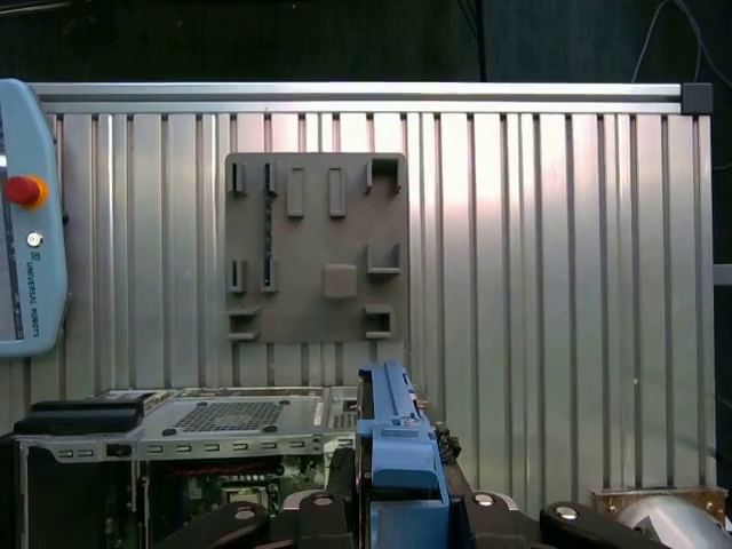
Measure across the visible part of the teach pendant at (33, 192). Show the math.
Actual size: about 28.0 cm
Edge pixels: (33, 93), (33, 355)
Apparent size = 355 - 93 = 262 px
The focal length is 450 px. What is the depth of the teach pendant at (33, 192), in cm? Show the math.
Distance = focal length * actual size / apparent size = 450 * 28.0 / 262 = 48.1 cm
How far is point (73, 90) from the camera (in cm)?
51.1
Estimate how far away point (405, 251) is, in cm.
52.2
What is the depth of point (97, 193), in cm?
51.6
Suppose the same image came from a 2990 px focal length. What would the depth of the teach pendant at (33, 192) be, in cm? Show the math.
Distance = focal length * actual size / apparent size = 2990 * 28.0 / 262 = 319.5 cm
